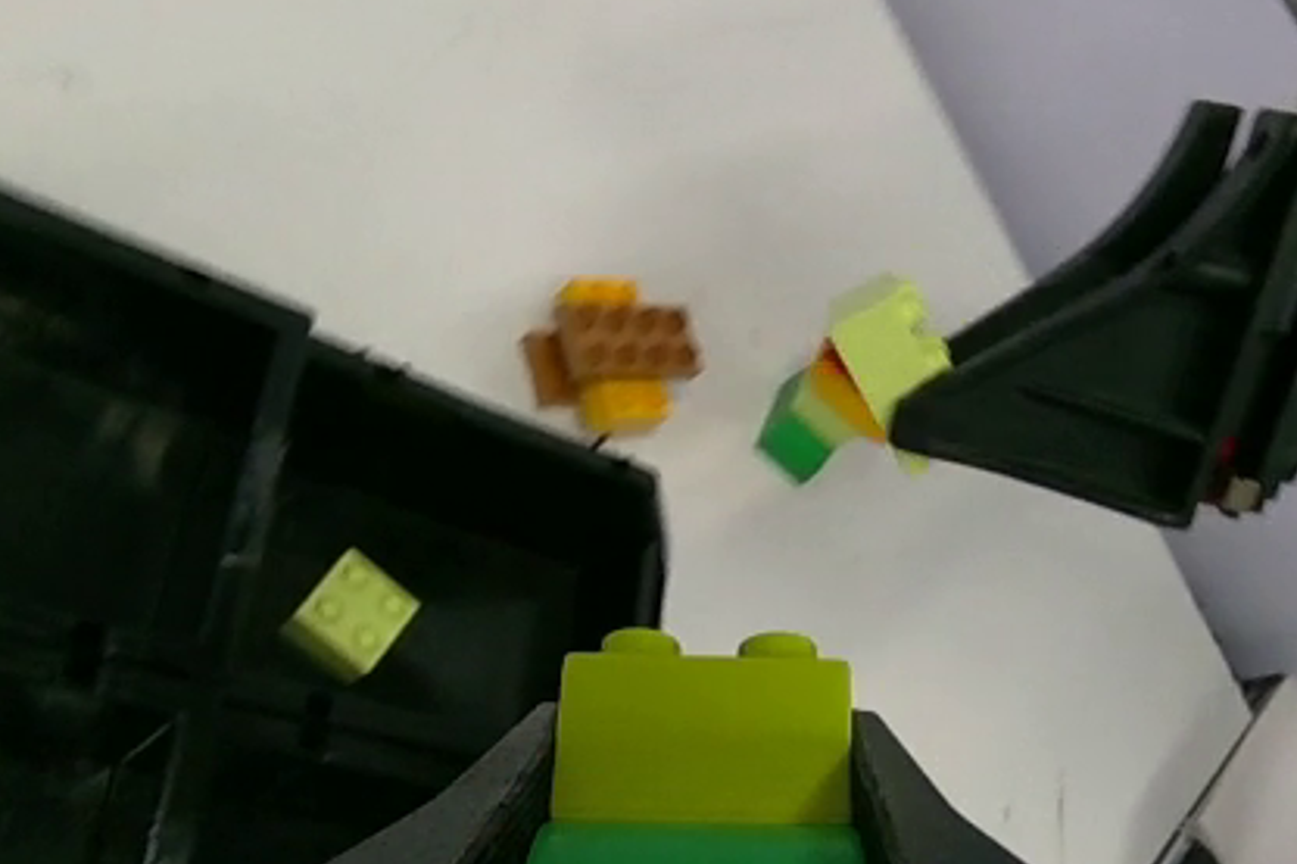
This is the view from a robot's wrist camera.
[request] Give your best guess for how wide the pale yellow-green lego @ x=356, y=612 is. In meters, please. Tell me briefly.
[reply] Approximately 0.032 metres.
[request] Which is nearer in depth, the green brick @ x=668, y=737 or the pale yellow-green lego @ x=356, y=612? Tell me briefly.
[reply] The green brick sits closer.
